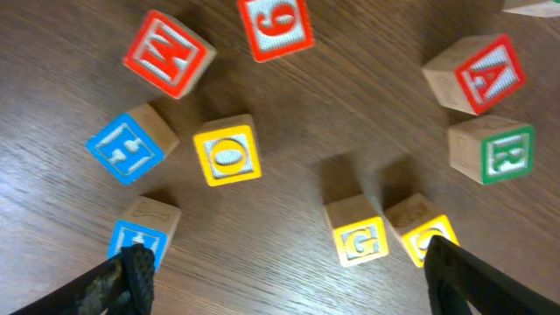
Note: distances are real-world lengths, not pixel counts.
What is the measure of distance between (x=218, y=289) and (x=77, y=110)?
15.8 cm

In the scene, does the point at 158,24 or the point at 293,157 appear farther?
the point at 293,157

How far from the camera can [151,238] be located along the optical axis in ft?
0.545

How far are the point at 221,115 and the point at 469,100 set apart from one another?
13.8 cm

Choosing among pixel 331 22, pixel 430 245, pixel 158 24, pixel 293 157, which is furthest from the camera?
pixel 293 157

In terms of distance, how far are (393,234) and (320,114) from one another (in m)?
0.109

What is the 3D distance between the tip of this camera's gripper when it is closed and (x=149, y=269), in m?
0.044

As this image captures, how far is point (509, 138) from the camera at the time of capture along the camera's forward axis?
0.157 metres

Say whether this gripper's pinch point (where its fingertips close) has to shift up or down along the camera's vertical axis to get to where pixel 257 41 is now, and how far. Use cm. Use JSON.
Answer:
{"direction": "up", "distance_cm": 8.9}

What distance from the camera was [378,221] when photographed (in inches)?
6.75

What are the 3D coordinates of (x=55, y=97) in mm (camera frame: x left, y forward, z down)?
(132, 165, -35)

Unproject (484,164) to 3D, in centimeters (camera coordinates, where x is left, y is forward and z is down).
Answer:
(-11.7, 16.2, 0.3)

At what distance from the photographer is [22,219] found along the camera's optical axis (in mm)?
190

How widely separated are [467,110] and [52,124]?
24.1 cm

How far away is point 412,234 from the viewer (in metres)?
0.176

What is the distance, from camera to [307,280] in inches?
8.77

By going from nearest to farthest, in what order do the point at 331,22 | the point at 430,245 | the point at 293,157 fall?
the point at 430,245 → the point at 331,22 → the point at 293,157

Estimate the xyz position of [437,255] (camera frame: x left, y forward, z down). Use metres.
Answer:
(-0.049, 0.087, 0.030)

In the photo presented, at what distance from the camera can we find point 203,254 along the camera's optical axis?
0.208 m

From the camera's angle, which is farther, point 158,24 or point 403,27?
point 403,27

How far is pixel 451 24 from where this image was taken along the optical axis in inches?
6.46

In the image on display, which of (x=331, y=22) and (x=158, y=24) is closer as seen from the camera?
(x=158, y=24)

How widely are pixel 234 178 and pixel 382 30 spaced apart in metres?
0.120

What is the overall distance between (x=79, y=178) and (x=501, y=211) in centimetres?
30.1

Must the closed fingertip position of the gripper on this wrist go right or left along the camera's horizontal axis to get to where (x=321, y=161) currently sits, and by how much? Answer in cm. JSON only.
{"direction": "right", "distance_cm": 2.8}

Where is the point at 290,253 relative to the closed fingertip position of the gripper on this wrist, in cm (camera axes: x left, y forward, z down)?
(-0.8, 11.7, 3.8)

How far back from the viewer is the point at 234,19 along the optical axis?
15.6 centimetres
